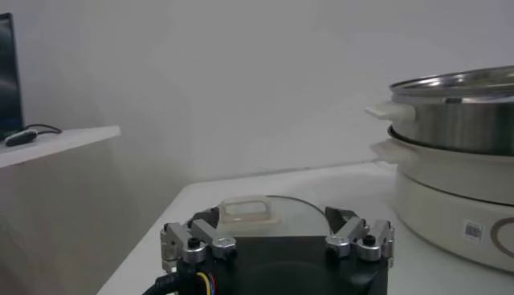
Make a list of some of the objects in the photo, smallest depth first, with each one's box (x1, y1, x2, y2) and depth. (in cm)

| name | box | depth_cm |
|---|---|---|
| stainless steel steamer pot | [366, 66, 514, 156] | 26.8 |
| white electric cooker | [366, 67, 514, 272] | 29.1 |

